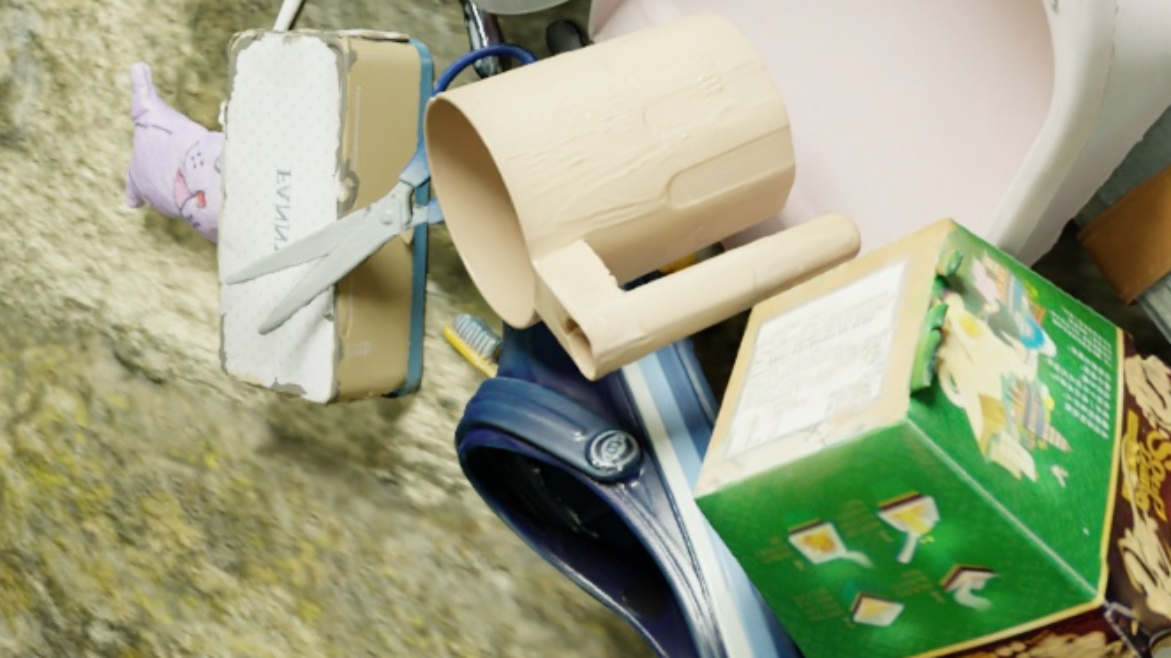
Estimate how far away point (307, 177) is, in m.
0.716
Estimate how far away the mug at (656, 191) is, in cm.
54.5
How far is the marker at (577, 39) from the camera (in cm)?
67.0
